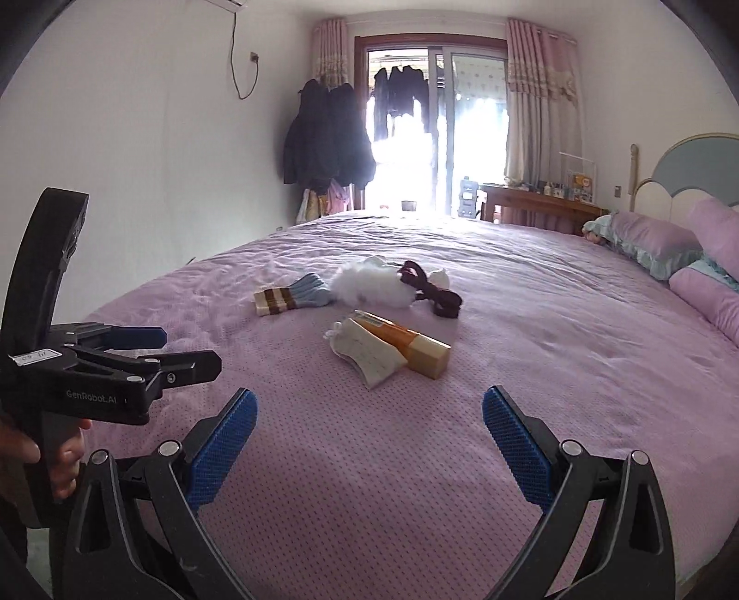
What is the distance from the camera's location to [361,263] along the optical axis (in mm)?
438

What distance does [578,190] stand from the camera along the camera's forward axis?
180.6 centimetres

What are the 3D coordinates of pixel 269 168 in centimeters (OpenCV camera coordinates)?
(-75.8, -109.5, 189.7)

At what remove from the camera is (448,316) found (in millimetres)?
365

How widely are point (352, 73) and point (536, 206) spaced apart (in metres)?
2.06

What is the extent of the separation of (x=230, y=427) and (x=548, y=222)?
276.2 cm

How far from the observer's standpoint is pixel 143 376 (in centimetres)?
9.4

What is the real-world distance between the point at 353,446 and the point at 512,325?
0.896 feet

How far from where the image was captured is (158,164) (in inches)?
39.45

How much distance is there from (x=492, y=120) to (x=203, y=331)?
294.9 centimetres

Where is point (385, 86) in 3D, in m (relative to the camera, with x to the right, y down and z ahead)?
(0.191, -2.433, 2.372)

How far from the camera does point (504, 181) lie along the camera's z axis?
2.08m

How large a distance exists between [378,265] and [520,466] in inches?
14.80

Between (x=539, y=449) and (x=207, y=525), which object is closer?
(x=539, y=449)

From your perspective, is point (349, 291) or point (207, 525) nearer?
point (207, 525)

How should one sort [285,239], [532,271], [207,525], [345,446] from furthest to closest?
1. [285,239]
2. [532,271]
3. [345,446]
4. [207,525]

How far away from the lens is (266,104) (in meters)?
1.62

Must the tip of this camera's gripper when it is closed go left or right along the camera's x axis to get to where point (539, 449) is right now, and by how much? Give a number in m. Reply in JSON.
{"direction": "right", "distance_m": 0.049}

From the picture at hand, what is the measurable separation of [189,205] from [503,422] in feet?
5.70

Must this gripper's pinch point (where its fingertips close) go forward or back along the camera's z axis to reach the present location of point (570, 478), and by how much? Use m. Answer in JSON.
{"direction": "back", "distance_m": 0.081}

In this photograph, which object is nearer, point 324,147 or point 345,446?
point 345,446

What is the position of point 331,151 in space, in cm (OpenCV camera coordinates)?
(-29.4, -127.9, 202.0)

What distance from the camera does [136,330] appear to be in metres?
0.17

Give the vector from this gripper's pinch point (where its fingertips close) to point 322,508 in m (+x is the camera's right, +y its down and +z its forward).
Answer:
(-0.029, 0.085, 0.012)

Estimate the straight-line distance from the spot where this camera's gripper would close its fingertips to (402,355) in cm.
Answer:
14.6

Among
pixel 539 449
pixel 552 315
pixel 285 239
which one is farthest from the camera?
pixel 285 239

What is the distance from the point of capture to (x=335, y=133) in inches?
78.82
